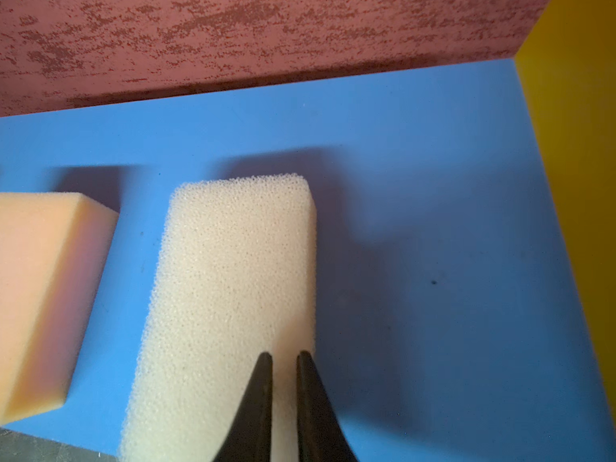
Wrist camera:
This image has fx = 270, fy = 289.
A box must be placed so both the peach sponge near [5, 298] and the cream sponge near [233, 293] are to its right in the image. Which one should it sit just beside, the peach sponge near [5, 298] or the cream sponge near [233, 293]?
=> The peach sponge.
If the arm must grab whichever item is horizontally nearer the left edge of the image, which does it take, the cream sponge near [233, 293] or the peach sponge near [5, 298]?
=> The peach sponge.
